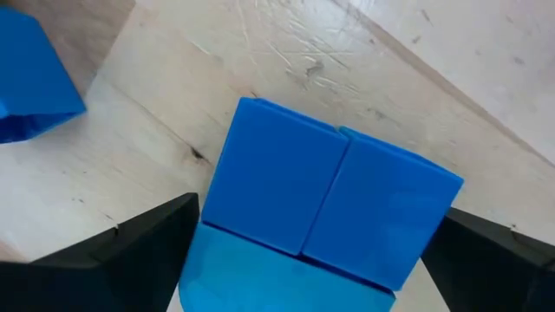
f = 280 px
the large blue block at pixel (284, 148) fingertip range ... 4 cm
